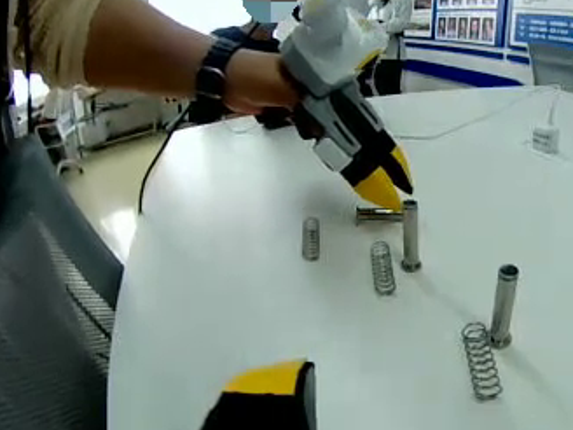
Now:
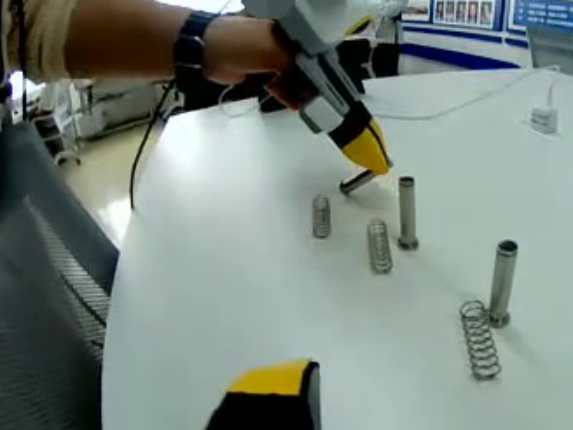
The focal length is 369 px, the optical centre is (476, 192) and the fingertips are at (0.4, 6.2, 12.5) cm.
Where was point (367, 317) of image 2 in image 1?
[370, 337]
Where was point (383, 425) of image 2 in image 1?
out of view
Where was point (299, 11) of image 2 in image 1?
[301, 53]
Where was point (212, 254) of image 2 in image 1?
[218, 272]
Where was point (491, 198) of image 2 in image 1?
[493, 218]
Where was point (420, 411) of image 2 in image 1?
out of view
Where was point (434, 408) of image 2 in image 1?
[435, 427]
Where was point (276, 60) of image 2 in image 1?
[285, 95]
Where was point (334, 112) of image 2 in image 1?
[342, 153]
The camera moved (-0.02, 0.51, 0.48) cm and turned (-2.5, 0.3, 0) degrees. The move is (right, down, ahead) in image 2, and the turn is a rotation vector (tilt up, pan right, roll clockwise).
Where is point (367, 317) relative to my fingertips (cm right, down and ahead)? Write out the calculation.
In image 1: (370, 337)
Lens distortion: too large to triangulate
Depth by eye ≈ 21.3 cm
Right of the camera ≈ -6.7 cm
Down from the camera ≈ 7.7 cm
From the fingertips = (right, down, depth) − fingertips = (-6.7, 7.7, 21.3) − (0.4, 6.2, 12.5) = (-7.1, 1.5, 8.8) cm
Is that point where the fingertips would close? no
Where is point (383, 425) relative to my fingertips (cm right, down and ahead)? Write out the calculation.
In image 1: out of view, so can't triangulate
Depth by eye ≈ 14.9 cm
Right of the camera ≈ -4.5 cm
Down from the camera ≈ 11.3 cm
From the fingertips = (right, down, depth) − fingertips = (-4.5, 11.3, 14.9) − (0.4, 6.2, 12.5) = (-4.9, 5.1, 2.4) cm
Is that point where the fingertips would close? no
